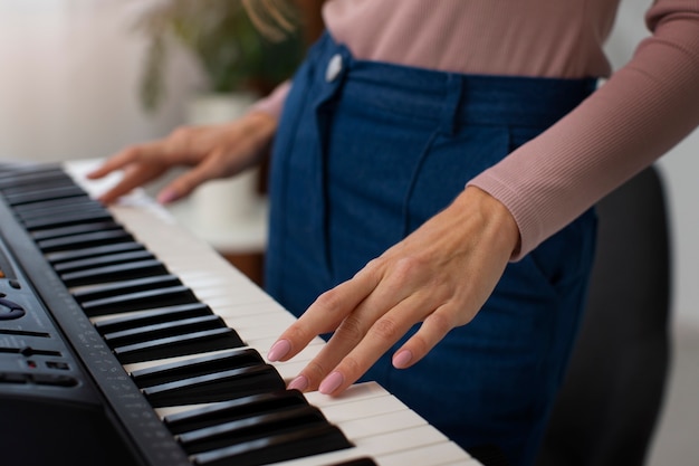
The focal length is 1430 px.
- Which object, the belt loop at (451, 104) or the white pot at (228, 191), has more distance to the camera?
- I think the white pot.
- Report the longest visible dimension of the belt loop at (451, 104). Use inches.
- Maybe 1.7 in.
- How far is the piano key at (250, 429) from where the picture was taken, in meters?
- Its depth is about 0.784 m.
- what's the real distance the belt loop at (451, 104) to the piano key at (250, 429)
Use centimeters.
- 33.3 cm or so.
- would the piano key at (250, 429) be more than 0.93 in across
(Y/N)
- N
